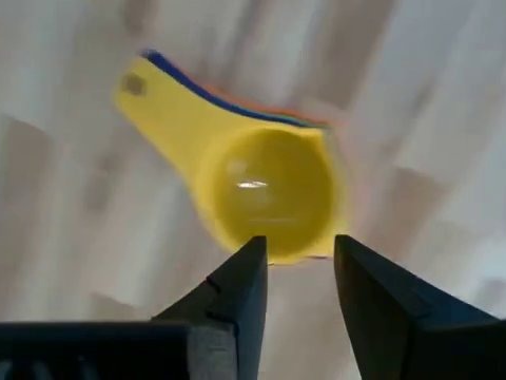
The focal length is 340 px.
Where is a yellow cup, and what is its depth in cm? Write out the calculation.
Pixel: (248, 154)
Edge pixels: (136, 126), (342, 218)
Size in pixels = √((342 - 136)² + (218 - 126)²) = 226 px
Physical size ≈ 12.1 cm
Distance = focal length × physical size / size in pixels = 340 × 12.1 / 226 = 18.2 cm
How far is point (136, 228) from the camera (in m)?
0.25
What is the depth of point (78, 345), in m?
0.03
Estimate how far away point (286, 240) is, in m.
0.19
